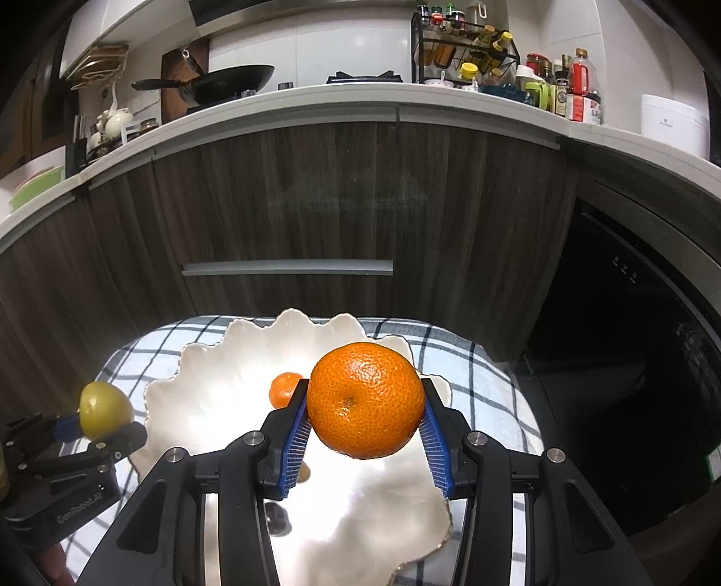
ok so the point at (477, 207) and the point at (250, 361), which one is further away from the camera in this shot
The point at (477, 207)

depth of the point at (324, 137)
18.0 inches

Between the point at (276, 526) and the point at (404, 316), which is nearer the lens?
The point at (276, 526)

